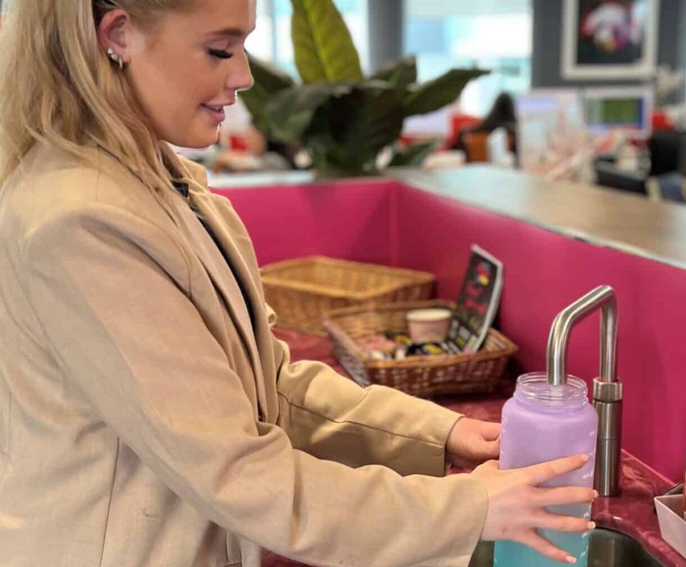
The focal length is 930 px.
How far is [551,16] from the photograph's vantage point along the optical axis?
33.5 ft

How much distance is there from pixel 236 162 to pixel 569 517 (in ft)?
16.9

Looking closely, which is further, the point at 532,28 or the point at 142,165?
the point at 532,28

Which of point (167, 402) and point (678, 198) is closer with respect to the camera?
point (167, 402)

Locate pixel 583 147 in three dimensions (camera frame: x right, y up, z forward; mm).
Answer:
(1240, 699, 4771)

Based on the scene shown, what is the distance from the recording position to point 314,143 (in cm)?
277

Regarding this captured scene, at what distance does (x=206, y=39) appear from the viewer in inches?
34.7

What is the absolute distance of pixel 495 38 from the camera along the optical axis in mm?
10892

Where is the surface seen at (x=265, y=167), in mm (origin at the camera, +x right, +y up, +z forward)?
(-460, 690, 5642)

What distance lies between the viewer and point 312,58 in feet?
9.41

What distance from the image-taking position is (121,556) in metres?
0.92

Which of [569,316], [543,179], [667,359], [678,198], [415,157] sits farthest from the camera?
[678,198]

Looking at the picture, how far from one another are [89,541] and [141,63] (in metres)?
0.46

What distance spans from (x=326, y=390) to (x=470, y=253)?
0.90 meters

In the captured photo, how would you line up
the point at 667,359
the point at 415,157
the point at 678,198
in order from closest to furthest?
the point at 667,359
the point at 415,157
the point at 678,198

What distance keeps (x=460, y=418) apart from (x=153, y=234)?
0.52 meters

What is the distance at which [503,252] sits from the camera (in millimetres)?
1892

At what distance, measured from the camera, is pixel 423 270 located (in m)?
2.46

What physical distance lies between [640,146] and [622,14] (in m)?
2.58

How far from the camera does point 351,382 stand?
125 cm

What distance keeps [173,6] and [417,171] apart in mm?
2031

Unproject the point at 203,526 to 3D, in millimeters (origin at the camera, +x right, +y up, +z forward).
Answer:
(-141, -248, 957)

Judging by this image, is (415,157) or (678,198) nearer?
(415,157)
